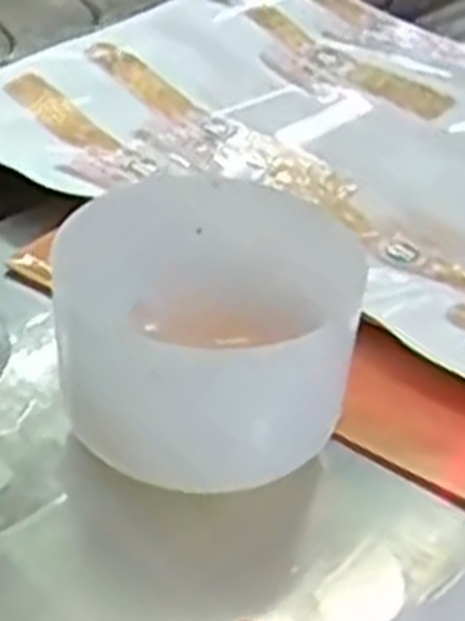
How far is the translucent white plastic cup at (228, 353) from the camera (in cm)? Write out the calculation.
Edges: (50, 299), (363, 299)
Real size ≈ 13.0 cm
Apparent size = 363 − 50 = 313 px
Focal length ≈ 1140 px
Distance from the camera = focal length × real size ÷ apparent size = 1140 × 13.0 ÷ 313 = 47.3 cm
